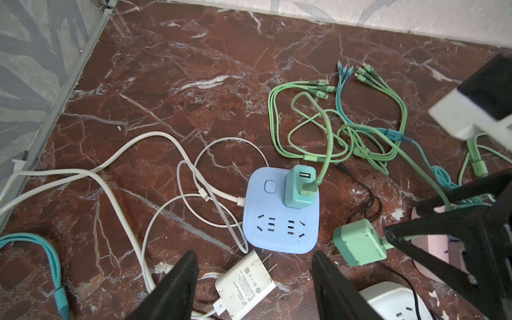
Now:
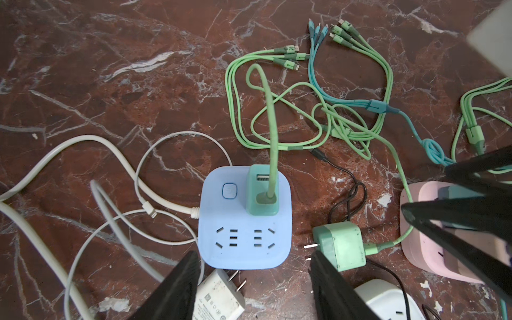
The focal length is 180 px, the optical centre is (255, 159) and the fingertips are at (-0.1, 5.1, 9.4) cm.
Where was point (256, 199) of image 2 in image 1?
[298, 191]
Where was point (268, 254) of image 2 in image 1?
[299, 242]
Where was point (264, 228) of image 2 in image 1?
[296, 220]
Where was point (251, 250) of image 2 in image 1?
[285, 236]
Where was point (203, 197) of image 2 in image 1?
[248, 189]
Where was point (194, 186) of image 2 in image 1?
[237, 182]
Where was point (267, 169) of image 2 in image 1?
[307, 169]
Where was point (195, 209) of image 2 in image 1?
[240, 198]
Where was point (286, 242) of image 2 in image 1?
[313, 235]
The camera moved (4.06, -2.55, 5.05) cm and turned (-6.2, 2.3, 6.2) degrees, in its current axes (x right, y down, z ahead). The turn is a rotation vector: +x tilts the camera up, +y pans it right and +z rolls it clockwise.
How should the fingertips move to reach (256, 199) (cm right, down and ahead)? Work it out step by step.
In image 1: (298, 191)
Lens distortion: small
With the camera's turn undone = (298, 191) rotated by (6.2, -2.3, -6.2) degrees = (292, 167)
Disparity in x = 292 - 256 = 36 px
Pixels from centre = 292 - 255 = 37 px
Depth = (focal length * move right - pixels from centre * move ahead) / disparity = (180 * 4.06 - 37 * 5.05) / 36 = (730.8 - 186.85) / 36 = 543.95 / 36 = 15.1 cm
Right of the camera: about 0.1 cm
Down from the camera: about 3.2 cm
Offset = (right, down, depth) - fingertips = (0.1, 3.2, 15.1) - (-0.1, 5.1, 9.4) = (0.2, -1.9, 5.7) cm
Would the fingertips close on that exact spot? no
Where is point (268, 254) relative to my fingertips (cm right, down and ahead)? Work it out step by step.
In image 1: (299, 242)
Lens distortion: small
With the camera's turn undone = (299, 242) rotated by (6.2, -2.3, -6.2) degrees = (297, 214)
Disparity in y = 214 - 254 = -40 px
Pixels from centre = 214 - 159 = 55 px
Depth = (focal length * move down - pixels from centre * move ahead) / disparity = (180 * (-2.55) - 55 * 5.05) / (-40) = (-459 - 277.75) / (-40) = -736.75 / (-40) = 18.4 cm
Right of the camera: about 1.4 cm
Down from the camera: about 9.1 cm
Offset = (right, down, depth) - fingertips = (1.4, 9.1, 18.4) - (-0.1, 5.1, 9.4) = (1.5, 4.0, 9.0) cm
Would the fingertips close on that exact spot? no
